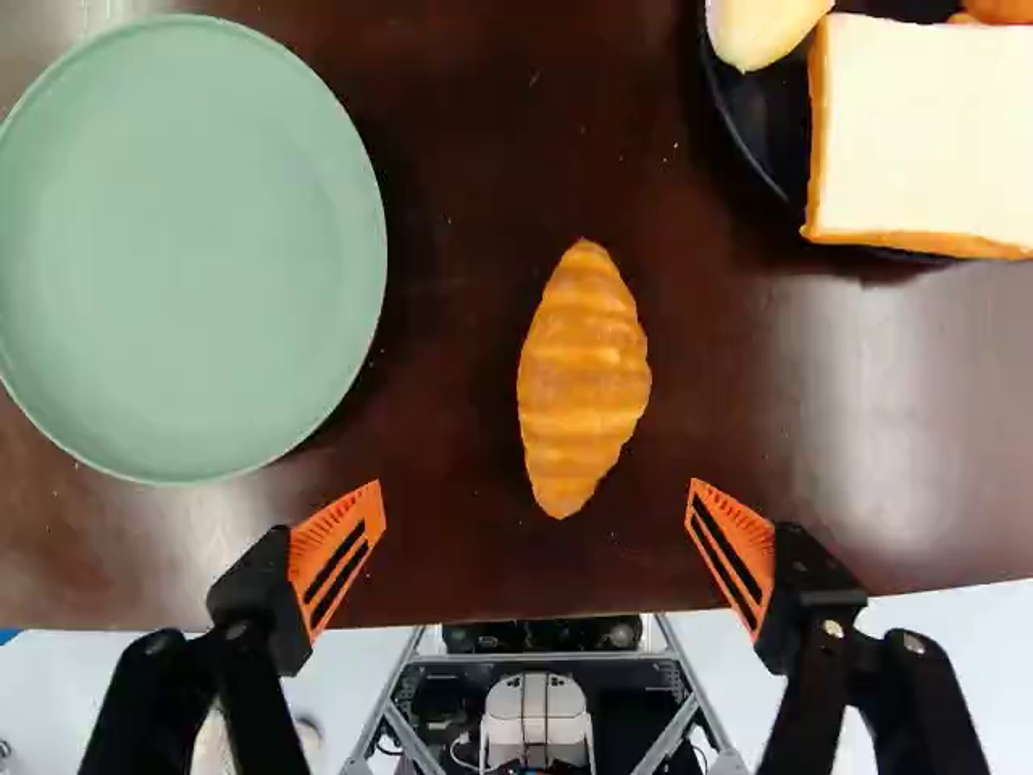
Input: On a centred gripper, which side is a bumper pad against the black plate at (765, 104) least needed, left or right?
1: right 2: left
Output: 2
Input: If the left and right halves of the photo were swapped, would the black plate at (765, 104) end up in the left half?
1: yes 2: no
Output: 1
